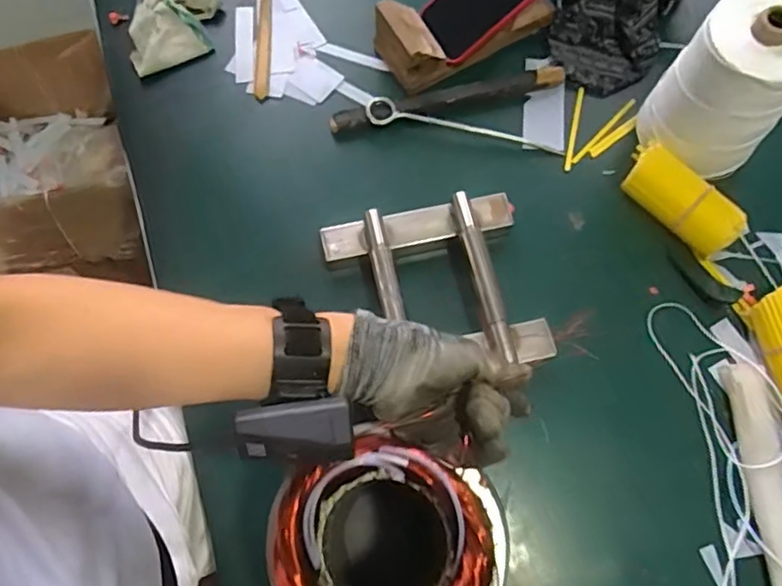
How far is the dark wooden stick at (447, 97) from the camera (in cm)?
67.6
